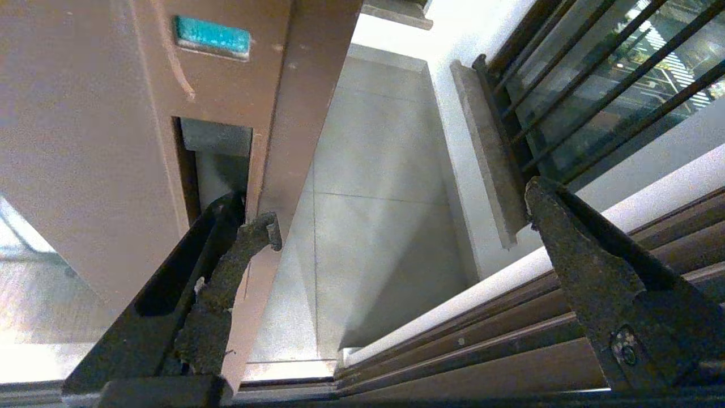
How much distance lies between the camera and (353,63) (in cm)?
154.2

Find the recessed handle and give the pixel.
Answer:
(218, 164)

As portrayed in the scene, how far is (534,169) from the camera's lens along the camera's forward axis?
1.120m
